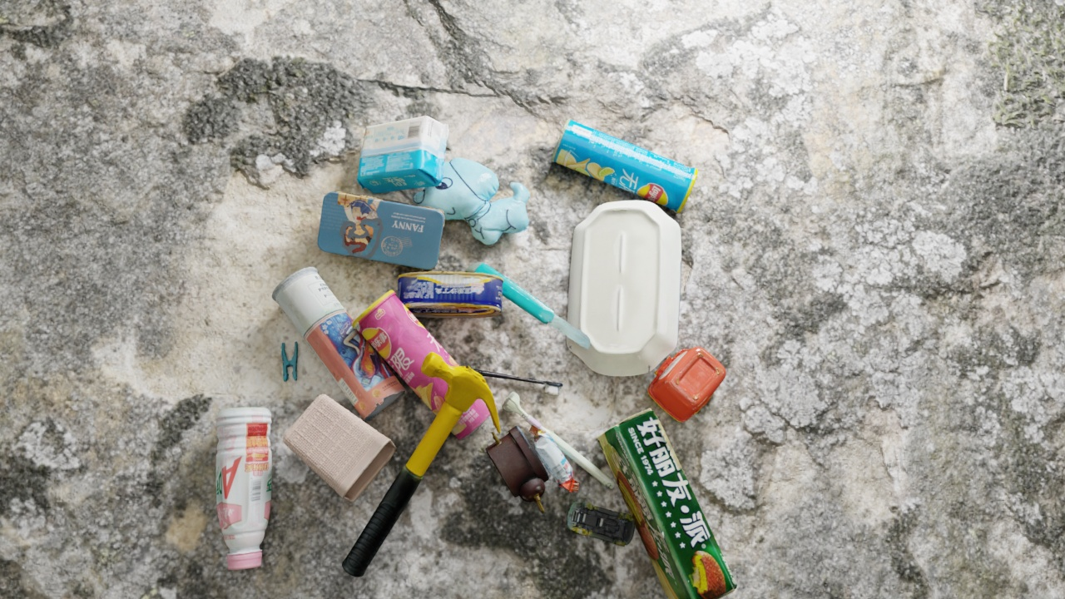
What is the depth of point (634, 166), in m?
1.112
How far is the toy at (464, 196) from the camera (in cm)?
111.8
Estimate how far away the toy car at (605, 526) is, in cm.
101.0
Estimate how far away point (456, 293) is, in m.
1.034
